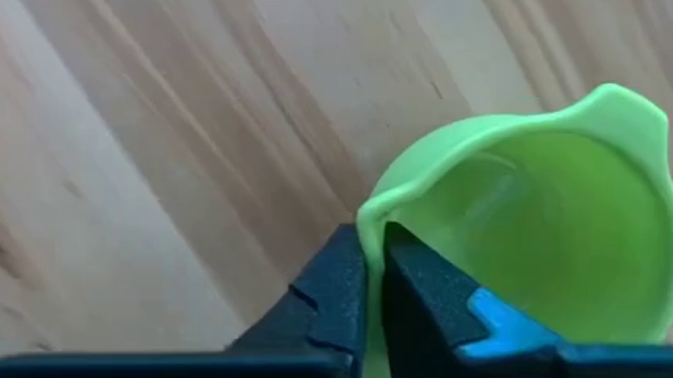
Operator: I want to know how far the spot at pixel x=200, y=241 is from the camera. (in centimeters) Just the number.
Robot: 15.0
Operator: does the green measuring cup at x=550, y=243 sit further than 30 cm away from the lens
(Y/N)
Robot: N.
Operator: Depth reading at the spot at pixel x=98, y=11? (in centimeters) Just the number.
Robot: 13.6
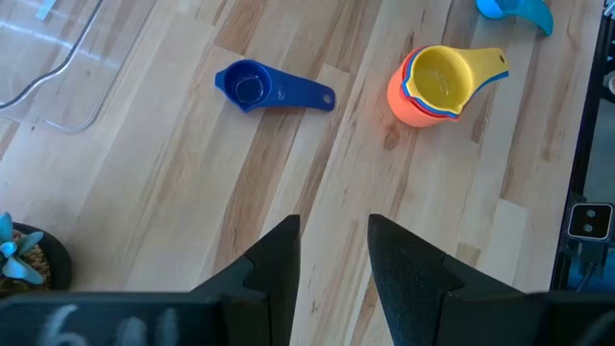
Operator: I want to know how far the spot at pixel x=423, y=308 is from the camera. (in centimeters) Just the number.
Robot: 6.7
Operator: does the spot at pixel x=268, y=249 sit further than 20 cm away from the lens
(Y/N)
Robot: N.
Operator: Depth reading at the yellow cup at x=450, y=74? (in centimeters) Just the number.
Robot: 34.0
